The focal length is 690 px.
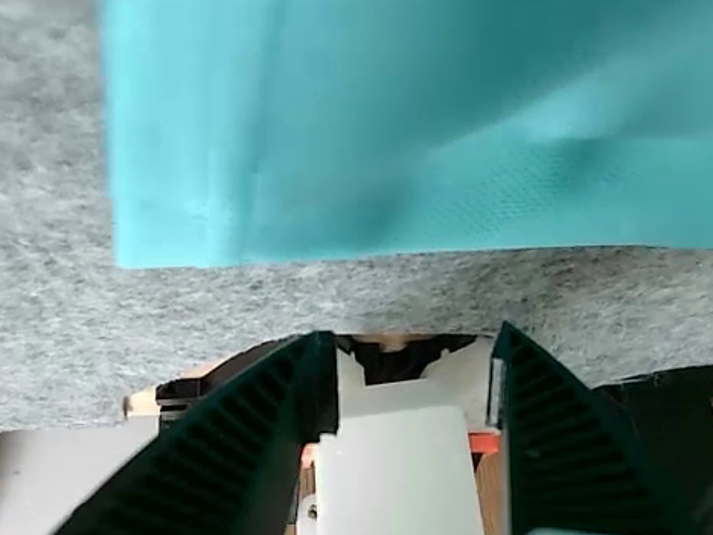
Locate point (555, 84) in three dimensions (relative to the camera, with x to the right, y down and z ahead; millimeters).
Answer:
(33, -31, 115)

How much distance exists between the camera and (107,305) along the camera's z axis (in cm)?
17.7

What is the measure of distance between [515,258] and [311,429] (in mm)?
78

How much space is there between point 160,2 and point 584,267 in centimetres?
12.9

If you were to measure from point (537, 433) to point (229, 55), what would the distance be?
0.071m

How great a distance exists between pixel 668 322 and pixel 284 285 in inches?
4.99

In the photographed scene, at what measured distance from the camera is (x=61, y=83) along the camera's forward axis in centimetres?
10.9

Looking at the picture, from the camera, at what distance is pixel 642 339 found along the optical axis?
22.9 centimetres

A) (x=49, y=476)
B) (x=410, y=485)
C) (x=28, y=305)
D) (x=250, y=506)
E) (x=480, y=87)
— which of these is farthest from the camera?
(x=49, y=476)

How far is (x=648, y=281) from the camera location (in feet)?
0.636

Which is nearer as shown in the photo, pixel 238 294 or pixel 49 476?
pixel 238 294

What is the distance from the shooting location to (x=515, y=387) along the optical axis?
0.357 feet

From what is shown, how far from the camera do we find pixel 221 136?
11.7cm

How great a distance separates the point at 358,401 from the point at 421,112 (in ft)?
0.392

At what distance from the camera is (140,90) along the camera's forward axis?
10.8 cm

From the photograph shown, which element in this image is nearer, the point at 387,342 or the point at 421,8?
the point at 421,8

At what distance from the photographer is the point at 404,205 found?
0.445ft

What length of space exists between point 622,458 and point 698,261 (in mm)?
112

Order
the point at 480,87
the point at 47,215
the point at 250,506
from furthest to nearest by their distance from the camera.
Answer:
the point at 47,215 > the point at 480,87 > the point at 250,506

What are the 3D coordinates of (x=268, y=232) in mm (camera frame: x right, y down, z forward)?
(-18, -7, 138)

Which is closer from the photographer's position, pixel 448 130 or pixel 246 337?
pixel 448 130

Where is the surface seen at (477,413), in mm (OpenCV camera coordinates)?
(39, 47, 222)

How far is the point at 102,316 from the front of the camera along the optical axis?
7.21 inches
